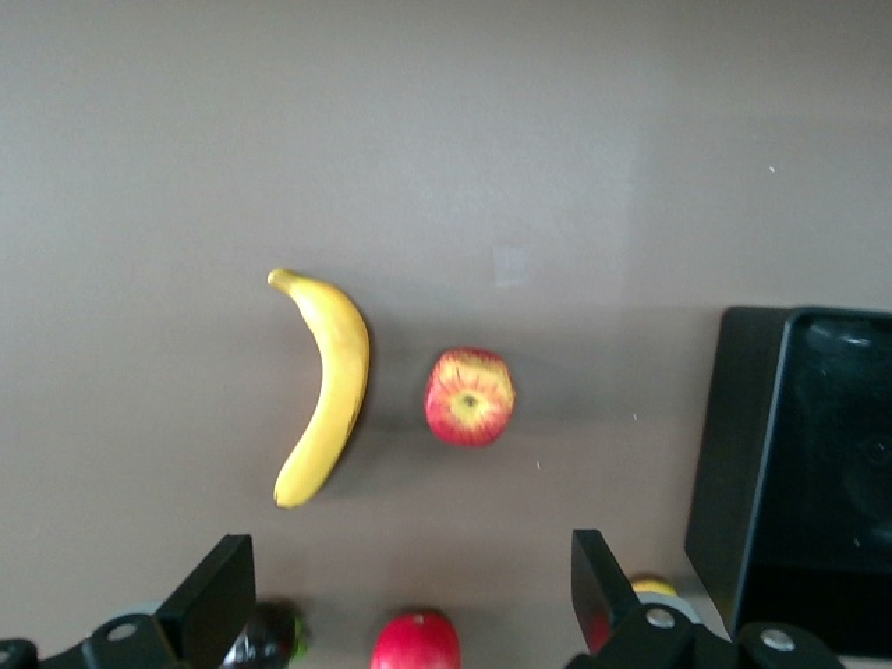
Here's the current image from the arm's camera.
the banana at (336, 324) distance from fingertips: 27 centimeters
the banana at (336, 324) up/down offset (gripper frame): 5 centimeters up
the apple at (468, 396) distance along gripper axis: 22 centimeters
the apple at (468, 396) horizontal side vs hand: Right
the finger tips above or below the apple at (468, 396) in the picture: Below
